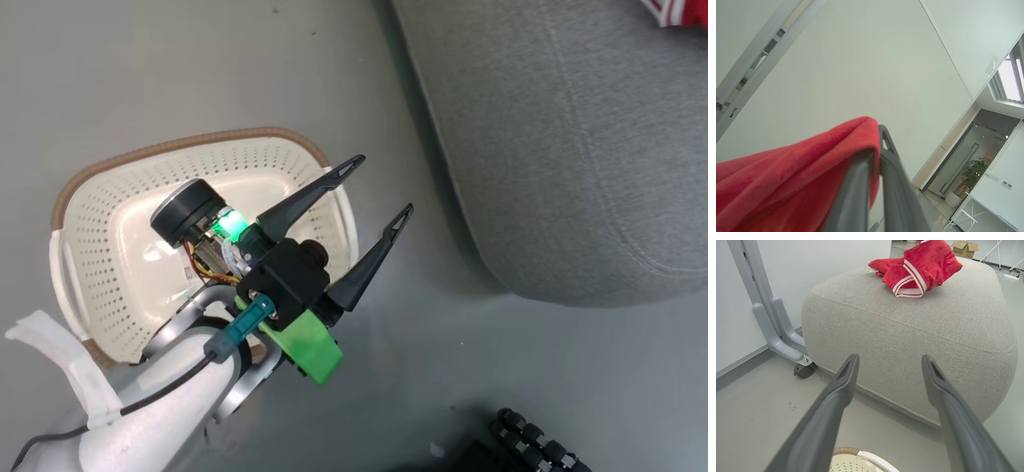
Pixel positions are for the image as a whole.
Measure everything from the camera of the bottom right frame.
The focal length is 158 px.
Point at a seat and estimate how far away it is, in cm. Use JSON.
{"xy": [902, 343], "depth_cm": 32.0}
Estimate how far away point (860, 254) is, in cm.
90.8
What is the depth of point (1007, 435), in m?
0.489
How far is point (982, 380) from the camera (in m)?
0.289
